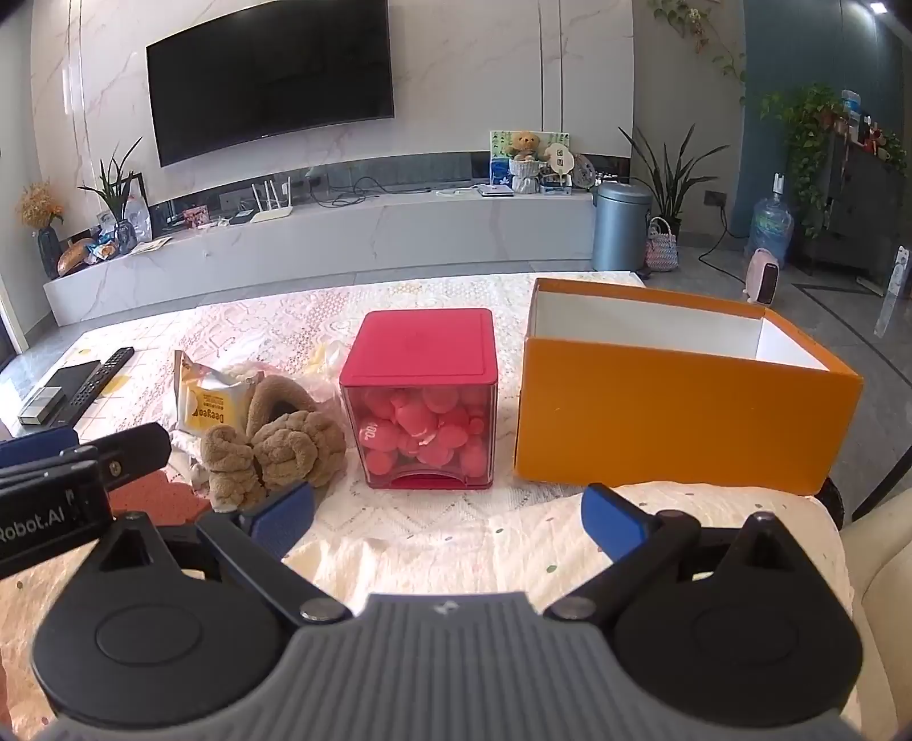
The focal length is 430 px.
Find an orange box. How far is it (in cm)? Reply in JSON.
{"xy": [644, 384], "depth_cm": 27.4}
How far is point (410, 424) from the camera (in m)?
0.332
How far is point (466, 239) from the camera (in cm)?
180.2
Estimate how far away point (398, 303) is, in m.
0.667
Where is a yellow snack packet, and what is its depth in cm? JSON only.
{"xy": [210, 397], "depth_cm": 35.8}
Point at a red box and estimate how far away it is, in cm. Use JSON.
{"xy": [419, 374], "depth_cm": 31.3}
